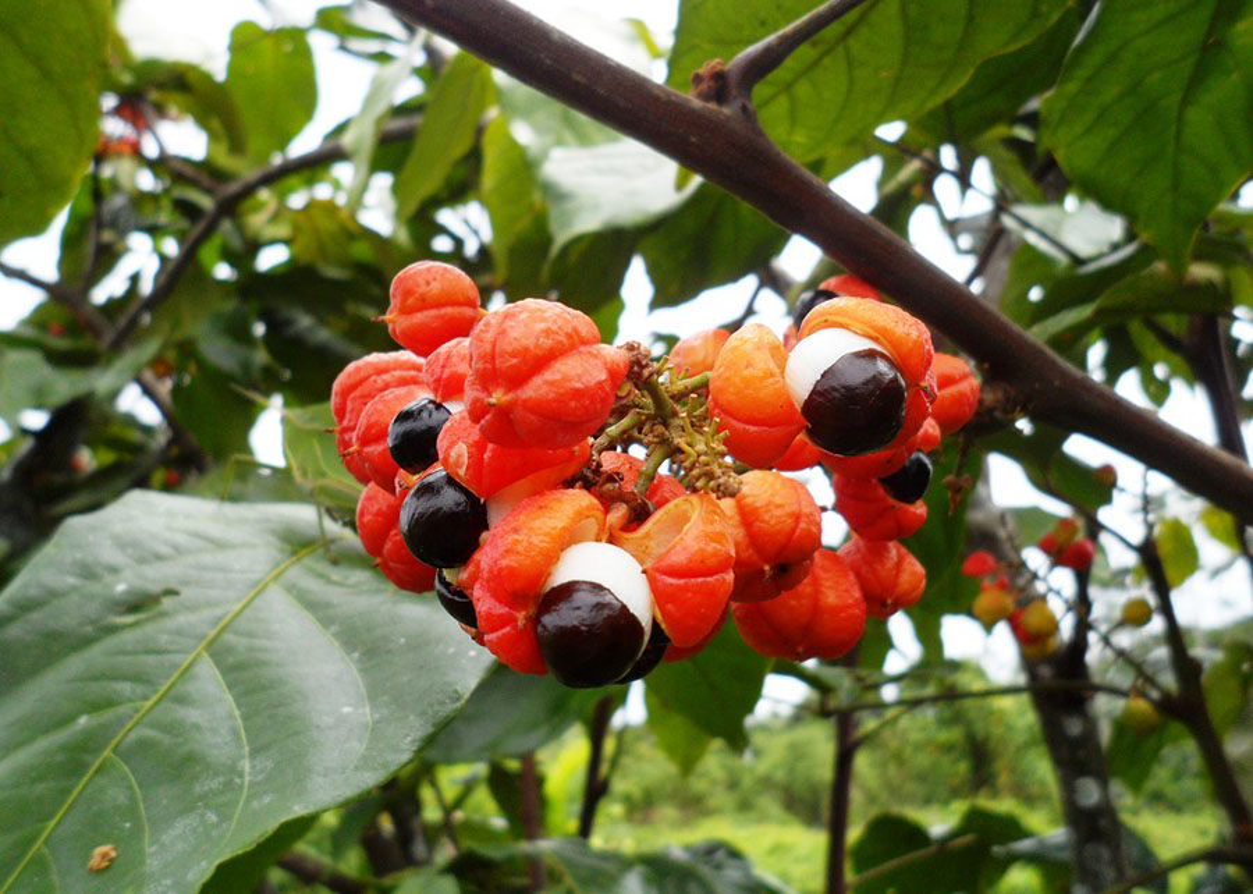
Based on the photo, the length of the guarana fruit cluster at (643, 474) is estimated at 85 mm.
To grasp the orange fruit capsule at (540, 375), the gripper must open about 21 mm.
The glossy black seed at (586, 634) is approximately 14 mm in width.
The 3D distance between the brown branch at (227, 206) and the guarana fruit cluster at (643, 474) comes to 310 mm.
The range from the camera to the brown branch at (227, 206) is 492 mm.
